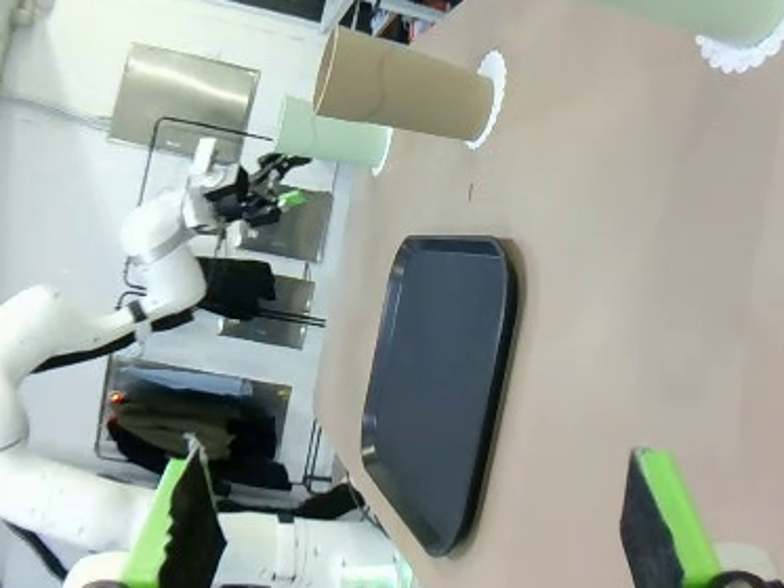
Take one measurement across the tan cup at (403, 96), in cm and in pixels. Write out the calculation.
Actual size ~ 7.1 cm
Edge pixels: (396, 127), (414, 51)
Apparent size = sqrt((414 - 396)**2 + (127 - 51)**2) = 78 px
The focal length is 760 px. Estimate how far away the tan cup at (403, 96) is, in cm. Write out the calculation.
Depth = focal length * actual size / apparent size = 760 * 7.1 / 78 = 69.2 cm
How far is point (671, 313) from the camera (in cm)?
37.9
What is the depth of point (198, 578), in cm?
12.0
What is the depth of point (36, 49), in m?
4.227
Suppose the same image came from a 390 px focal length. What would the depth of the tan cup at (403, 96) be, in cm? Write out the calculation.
Depth = focal length * actual size / apparent size = 390 * 7.1 / 78 = 35.5 cm
